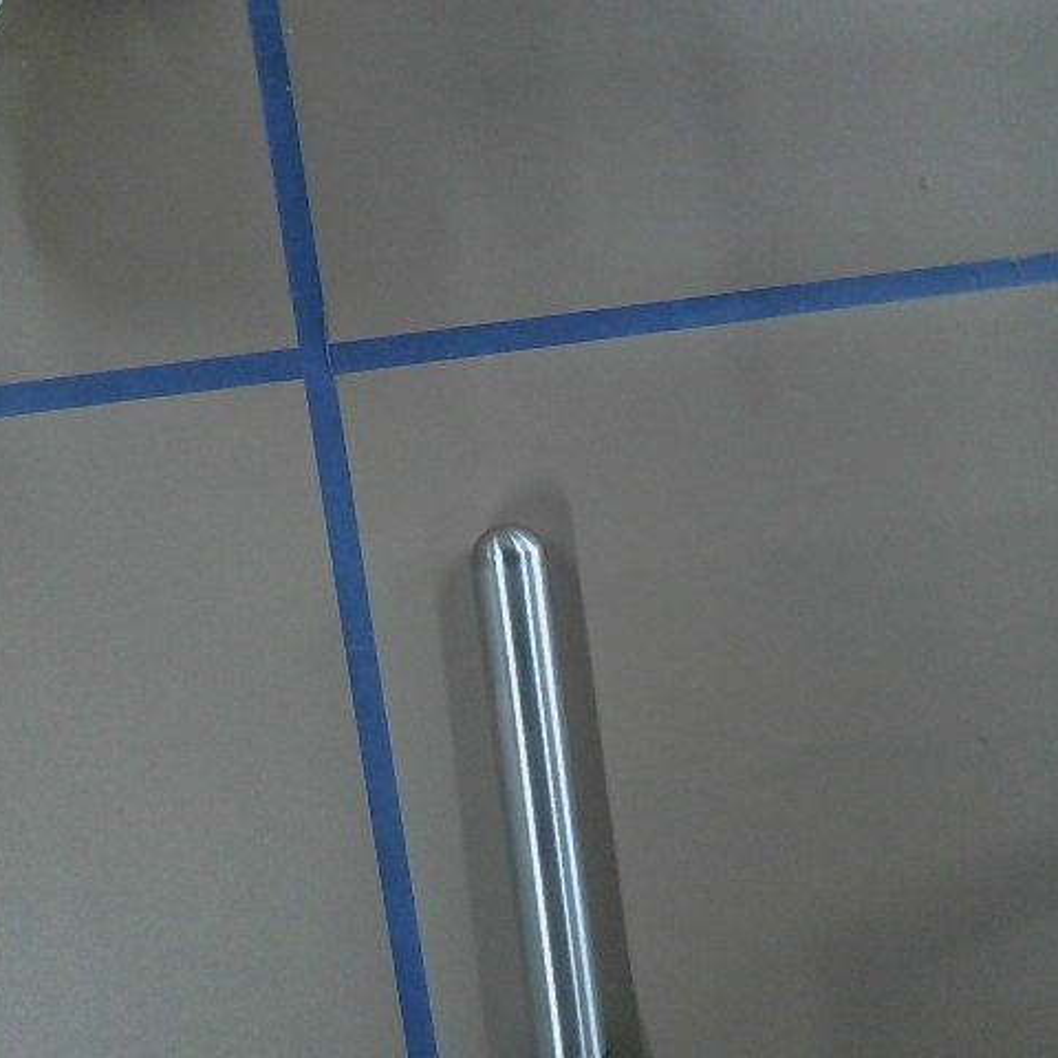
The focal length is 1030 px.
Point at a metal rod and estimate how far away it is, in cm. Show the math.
Position in the image: (512, 583)
Endpoints: (505, 798), (571, 790)
Span in pixels = √((571 - 505)² + (798 - 790)²) = 66 px
Physical span ≈ 2.1 cm
Distance = focal length × physical span / span in pixels = 1030 × 2.1 / 66 = 32.8 cm
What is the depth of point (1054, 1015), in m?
0.36
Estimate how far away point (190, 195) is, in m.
0.32
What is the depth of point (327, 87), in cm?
31.8
